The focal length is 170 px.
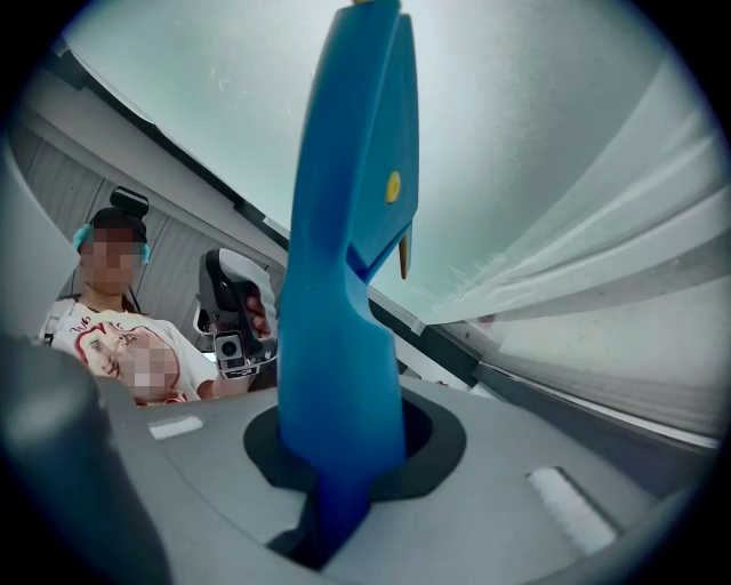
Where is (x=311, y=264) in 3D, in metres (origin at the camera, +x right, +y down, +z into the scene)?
(-0.018, -0.008, 0.061)

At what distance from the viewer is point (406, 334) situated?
771 millimetres

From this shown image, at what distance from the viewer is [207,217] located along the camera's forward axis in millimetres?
1169

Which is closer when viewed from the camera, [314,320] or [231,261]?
[314,320]

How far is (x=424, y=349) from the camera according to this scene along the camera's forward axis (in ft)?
2.416

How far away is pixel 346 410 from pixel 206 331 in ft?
0.780

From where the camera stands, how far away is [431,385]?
0.078 meters

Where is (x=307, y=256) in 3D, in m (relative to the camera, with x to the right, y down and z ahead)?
(-0.020, -0.011, 0.060)

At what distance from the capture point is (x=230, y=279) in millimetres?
136

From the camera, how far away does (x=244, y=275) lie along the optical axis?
148 millimetres

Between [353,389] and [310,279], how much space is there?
0.040 m

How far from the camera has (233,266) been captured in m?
0.137

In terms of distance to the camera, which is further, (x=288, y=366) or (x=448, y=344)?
(x=448, y=344)

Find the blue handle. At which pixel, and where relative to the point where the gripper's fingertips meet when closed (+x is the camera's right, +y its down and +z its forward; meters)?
(342, 286), offset (0.000, -0.053, -0.046)

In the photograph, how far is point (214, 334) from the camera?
17.7cm

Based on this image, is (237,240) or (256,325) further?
(237,240)

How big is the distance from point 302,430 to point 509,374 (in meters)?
0.721
